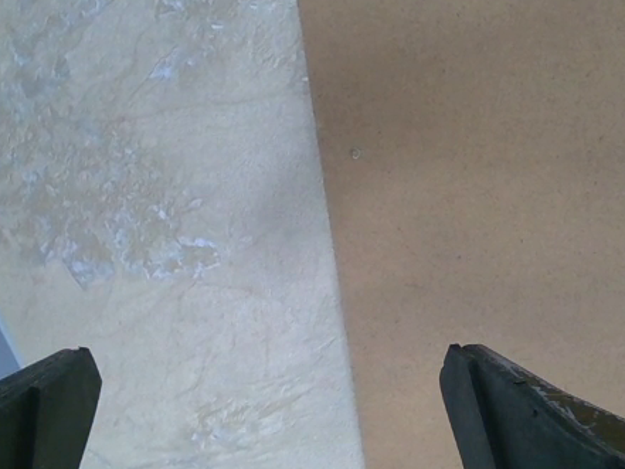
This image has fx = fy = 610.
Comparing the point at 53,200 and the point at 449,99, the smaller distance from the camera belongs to the point at 449,99.
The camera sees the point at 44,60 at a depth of 24 centimetres.
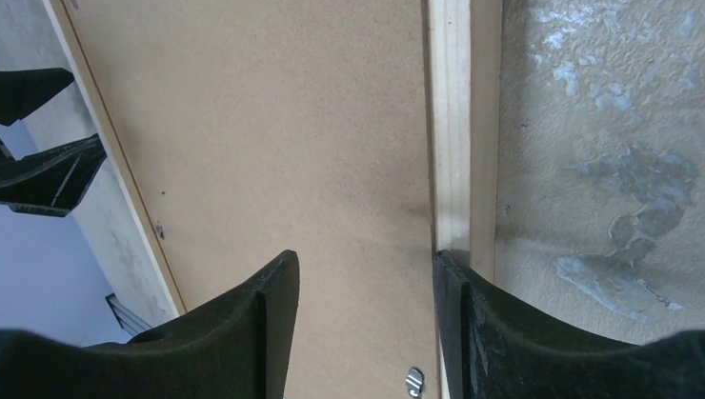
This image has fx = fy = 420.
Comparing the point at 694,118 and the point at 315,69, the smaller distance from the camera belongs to the point at 694,118.
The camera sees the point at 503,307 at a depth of 9 centimetres.
